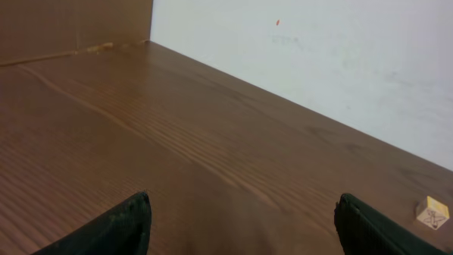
| axial distance tip to the whitish block seen at x=432, y=209 | 19.8 cm. |
| jaw alignment to the whitish block seen at x=432, y=209 | Right 28.2 cm, down 21.1 cm. |
